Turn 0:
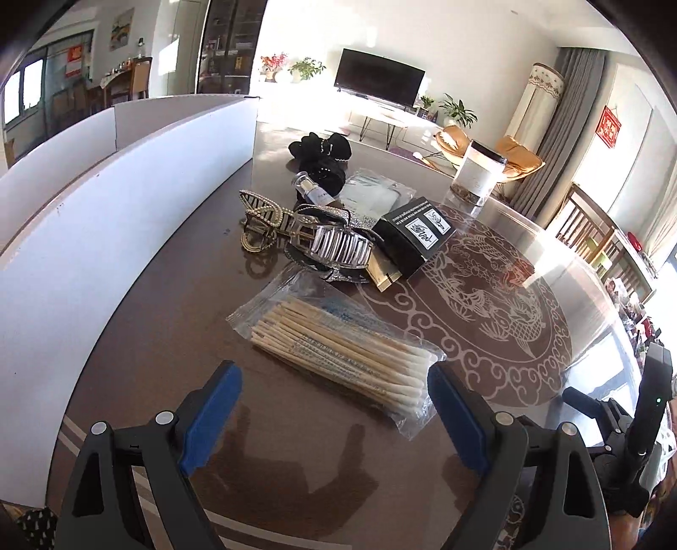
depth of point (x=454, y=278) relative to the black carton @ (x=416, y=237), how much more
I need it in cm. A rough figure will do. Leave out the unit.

4

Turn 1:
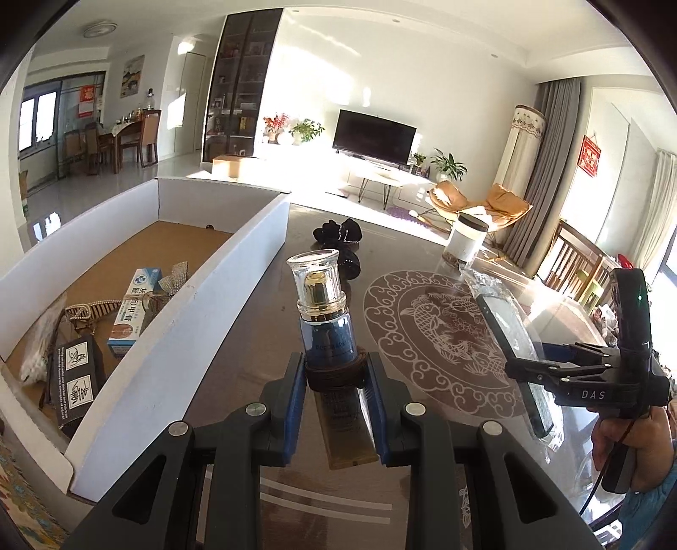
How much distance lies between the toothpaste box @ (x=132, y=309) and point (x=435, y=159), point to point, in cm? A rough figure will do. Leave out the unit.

318

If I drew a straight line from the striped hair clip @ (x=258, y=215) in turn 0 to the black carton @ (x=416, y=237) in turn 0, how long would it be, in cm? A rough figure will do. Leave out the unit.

14

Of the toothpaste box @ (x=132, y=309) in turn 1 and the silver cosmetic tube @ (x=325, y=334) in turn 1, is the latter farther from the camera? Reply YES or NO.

NO

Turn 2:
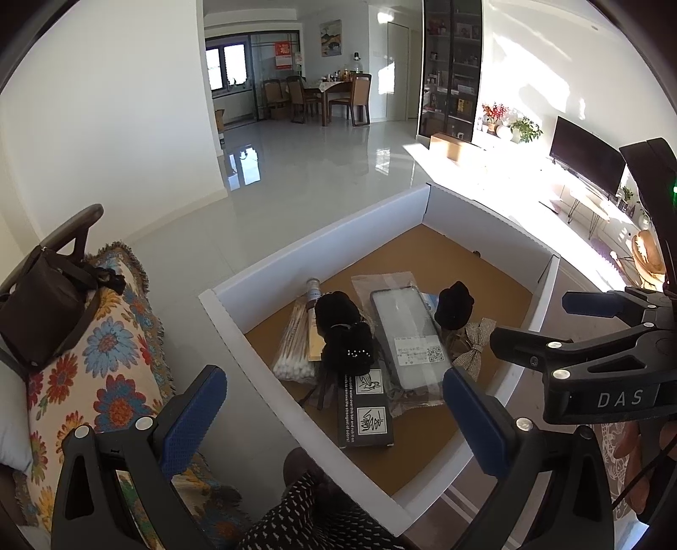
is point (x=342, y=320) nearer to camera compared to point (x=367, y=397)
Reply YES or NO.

NO

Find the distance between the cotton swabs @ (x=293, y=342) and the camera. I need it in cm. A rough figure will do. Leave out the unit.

32

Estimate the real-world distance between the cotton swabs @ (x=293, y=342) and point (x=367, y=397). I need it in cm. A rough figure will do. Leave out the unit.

12

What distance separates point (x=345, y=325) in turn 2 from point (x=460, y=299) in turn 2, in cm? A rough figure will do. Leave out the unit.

15

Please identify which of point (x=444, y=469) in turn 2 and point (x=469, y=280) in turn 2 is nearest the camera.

point (x=444, y=469) in turn 2

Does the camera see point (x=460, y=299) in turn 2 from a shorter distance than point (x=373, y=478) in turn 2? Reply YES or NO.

NO

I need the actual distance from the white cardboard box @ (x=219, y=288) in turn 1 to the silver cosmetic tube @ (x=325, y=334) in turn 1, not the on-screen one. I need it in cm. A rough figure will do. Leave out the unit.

17

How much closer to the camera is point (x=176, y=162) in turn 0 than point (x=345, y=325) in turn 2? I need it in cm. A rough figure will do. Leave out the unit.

12

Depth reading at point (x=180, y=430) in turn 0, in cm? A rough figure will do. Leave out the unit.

6

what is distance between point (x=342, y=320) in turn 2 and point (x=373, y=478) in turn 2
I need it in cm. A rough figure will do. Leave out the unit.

19

